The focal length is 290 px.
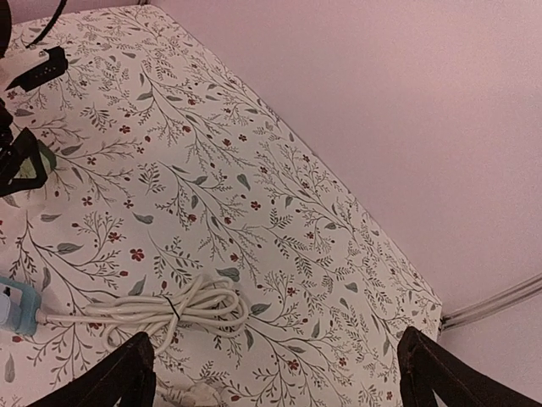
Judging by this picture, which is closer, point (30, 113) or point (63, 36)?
point (30, 113)

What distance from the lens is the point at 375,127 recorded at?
51.9 cm

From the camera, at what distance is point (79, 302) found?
0.808 ft

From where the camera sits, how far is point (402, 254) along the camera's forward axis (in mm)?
610

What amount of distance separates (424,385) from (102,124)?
0.461 m

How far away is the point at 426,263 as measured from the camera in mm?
590

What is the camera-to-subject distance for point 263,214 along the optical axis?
451 mm

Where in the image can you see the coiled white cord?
(182, 306)

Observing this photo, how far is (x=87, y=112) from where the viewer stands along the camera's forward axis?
0.364 metres

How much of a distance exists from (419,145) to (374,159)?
98 mm

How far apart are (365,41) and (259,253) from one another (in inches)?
16.10

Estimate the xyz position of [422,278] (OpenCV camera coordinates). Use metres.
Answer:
(0.356, 0.182, 0.607)

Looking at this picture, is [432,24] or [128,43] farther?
[128,43]

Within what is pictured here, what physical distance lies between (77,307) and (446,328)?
2.549ft

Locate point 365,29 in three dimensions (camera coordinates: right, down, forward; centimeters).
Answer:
(16.6, -30.8, 43.5)

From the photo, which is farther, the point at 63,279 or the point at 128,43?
the point at 128,43

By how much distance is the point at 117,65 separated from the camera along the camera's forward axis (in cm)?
44.3

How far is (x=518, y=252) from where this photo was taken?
17.67 inches
